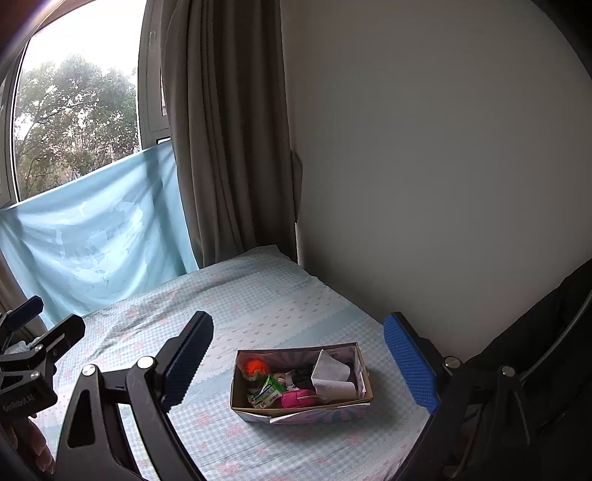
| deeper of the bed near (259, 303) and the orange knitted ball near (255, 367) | The bed. |
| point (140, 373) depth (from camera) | 6.3 cm. |
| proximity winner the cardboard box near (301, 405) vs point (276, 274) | The cardboard box near (301, 405). |
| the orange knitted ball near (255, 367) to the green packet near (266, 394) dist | 7.9 cm. |
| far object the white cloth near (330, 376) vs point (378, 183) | Point (378, 183). |
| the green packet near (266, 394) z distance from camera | 46.9 cm. |
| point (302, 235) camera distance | 120.4 cm. |
